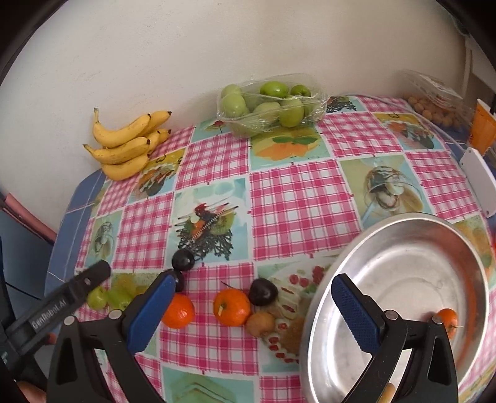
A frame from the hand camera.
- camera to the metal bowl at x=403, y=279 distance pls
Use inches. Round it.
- 6in
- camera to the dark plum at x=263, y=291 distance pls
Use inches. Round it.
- 7in
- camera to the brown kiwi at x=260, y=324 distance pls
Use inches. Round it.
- 6in
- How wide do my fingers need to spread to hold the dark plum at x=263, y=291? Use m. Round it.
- 0.03m
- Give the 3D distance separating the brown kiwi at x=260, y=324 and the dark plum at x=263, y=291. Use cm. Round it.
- 3cm
